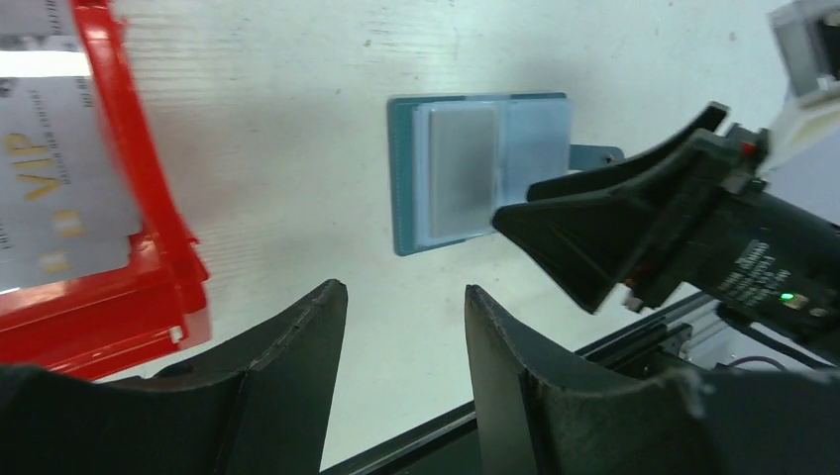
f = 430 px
Exercise: find the lateral displacement from the fingertips to the red tray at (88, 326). Round it.
Answer: left 14 cm
How far must you still advance to be level with the red tray? Round it.
Answer: 1 cm
